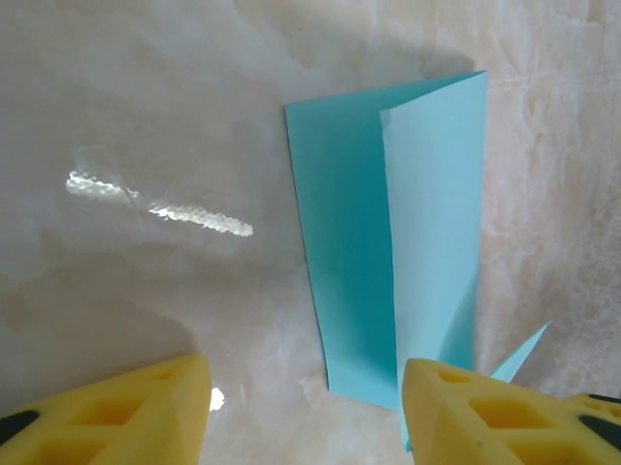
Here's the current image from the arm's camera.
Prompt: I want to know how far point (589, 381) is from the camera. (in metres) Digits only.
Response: 0.398

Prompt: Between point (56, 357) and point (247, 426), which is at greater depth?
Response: point (247, 426)

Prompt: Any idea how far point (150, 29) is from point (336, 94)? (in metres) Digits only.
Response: 0.051

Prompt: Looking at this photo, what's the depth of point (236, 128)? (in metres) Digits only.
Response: 0.091

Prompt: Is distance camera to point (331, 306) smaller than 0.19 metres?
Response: yes

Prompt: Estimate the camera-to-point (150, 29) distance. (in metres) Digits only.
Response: 0.075

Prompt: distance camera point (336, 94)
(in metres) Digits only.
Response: 0.107

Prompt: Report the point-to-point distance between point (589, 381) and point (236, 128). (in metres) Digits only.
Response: 0.476

